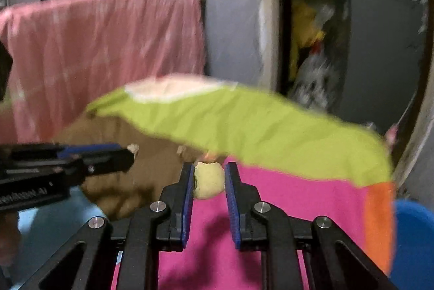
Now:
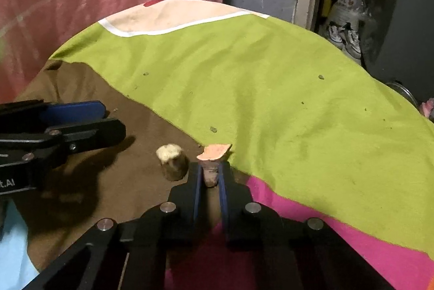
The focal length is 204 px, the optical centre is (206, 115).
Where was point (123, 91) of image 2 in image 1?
[150, 132]
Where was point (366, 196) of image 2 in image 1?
[295, 161]
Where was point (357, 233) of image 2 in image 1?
[293, 177]
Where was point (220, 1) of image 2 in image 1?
[203, 75]
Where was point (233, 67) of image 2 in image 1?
[215, 116]
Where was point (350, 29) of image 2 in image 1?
[315, 86]
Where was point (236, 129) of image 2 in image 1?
[220, 142]
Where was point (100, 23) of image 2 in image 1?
[125, 90]
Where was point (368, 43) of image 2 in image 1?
[333, 95]
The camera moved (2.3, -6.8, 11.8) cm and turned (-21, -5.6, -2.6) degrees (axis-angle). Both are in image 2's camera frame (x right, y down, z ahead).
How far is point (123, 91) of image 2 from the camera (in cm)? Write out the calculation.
Same point in image 1: (150, 132)
Lens distortion: too large to triangulate
Depth ~ 17.7 cm
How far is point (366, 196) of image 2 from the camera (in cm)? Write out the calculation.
Same point in image 1: (295, 161)
Lens distortion: too large to triangulate
Depth ~ 8.5 cm
